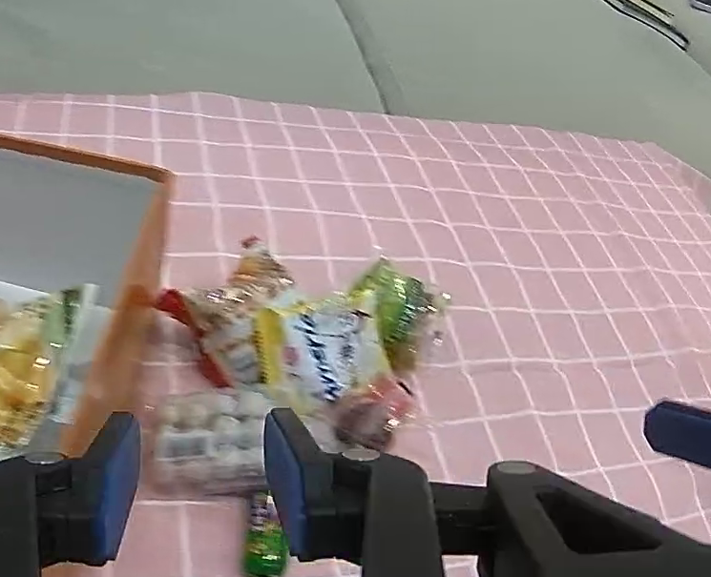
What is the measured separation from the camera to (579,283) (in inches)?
22.50

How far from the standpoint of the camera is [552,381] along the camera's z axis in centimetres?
48.2

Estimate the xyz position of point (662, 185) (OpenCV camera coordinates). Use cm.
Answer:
(35.4, -11.0, 75.1)

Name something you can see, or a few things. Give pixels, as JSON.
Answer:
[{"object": "orange box", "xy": [123, 232]}]

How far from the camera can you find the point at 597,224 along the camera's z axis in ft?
2.12

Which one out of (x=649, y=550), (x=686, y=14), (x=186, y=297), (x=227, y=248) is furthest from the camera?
(x=686, y=14)

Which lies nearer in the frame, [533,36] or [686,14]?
[533,36]

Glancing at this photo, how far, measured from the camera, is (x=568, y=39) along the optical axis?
38.36 inches

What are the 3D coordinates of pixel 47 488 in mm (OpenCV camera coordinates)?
(-44, 30, 95)

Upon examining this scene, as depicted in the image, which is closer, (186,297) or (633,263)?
(186,297)

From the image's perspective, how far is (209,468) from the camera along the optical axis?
34.3cm

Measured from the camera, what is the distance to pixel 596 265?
594 mm

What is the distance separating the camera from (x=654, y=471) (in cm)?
44.9

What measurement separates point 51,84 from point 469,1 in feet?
2.08

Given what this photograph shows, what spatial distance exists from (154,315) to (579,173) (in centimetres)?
49.1

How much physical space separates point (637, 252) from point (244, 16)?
488 mm

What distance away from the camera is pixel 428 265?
0.53 meters

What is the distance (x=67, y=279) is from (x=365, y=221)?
235mm
